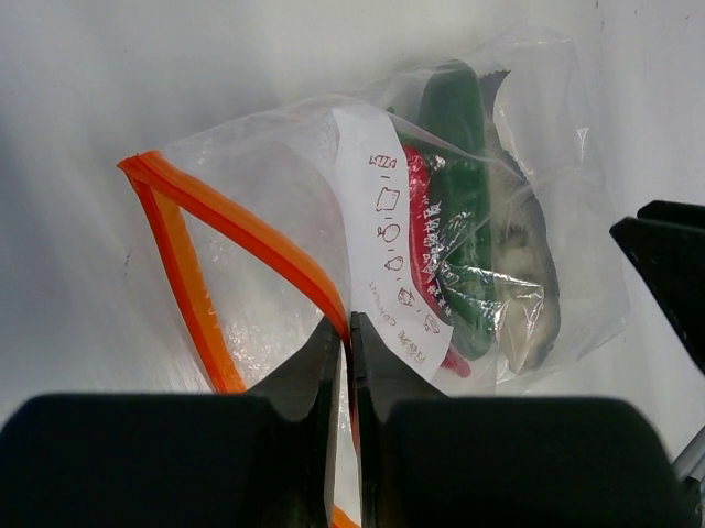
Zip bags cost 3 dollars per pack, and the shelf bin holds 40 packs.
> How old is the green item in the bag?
I can't tell its age from a photo.
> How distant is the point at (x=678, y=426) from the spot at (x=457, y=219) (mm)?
457 mm
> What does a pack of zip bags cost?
A pack of zip bags costs 3 dollars.
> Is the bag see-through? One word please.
Yes
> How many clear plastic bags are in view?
Just one
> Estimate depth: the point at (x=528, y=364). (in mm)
330 mm
